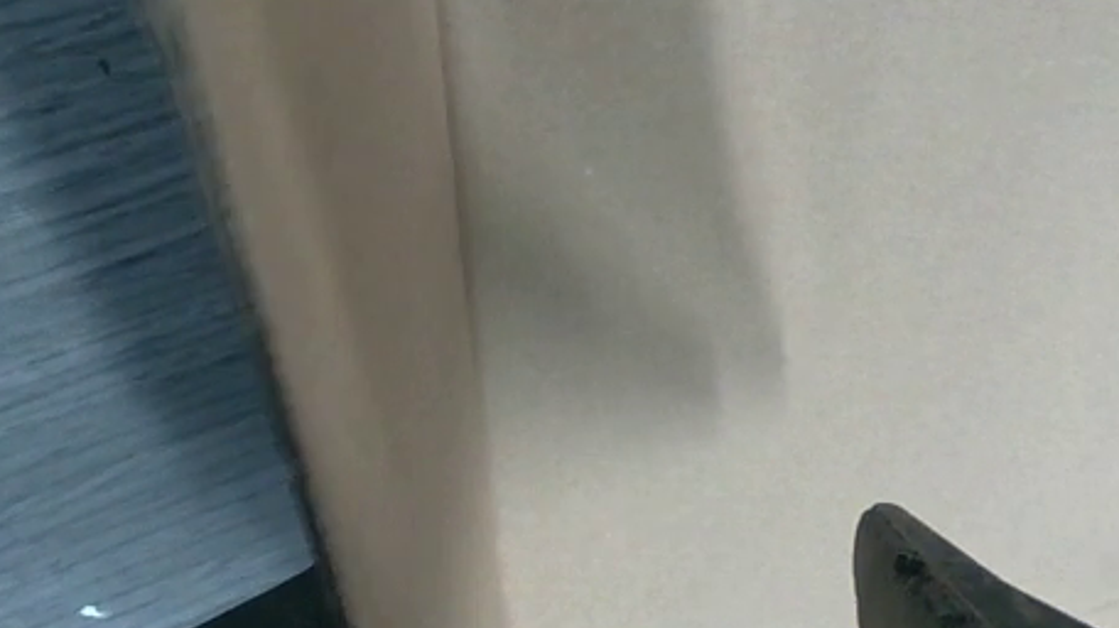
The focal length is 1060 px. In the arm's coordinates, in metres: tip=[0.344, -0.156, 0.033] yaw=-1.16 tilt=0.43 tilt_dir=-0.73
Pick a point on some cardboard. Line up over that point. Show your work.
Cardboard: pixel (842, 153)
Going straight down, the gripper lands at: (610, 433)
Error right in the image ≈ 0.035 m
Error up in the image ≈ 0.042 m
Image right, in the arm's axes = (cos(yaw), sin(yaw)) = (cos(-1.16), sin(-1.16)) = (0.399, -0.917)
Image up, in the arm's axes = (-sin(yaw), cos(yaw)) = (0.917, 0.399)
Move = error right × image right + error up × image up = 0.035 × (0.399, -0.917) + 0.042 × (0.917, 0.399) = (0.052, -0.015) m
Goal = tip + move = (0.344, -0.156) + (0.052, -0.015) = (0.396, -0.171) m
Distance to move = √(0.052² + (-0.015)²) = 0.054 m
Lined up before moving (within 0.02 m)? 0.054 ≥ 0.02, so no
